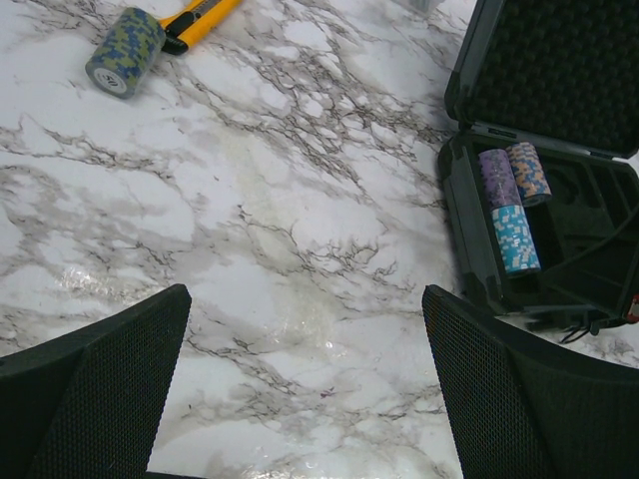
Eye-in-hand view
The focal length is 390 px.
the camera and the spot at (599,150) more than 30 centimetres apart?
yes
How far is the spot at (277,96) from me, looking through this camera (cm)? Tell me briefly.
Approximately 41.1 centimetres.
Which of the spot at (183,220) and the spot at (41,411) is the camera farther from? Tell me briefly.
Looks like the spot at (183,220).
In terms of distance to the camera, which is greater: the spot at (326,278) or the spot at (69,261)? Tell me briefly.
Looks like the spot at (326,278).
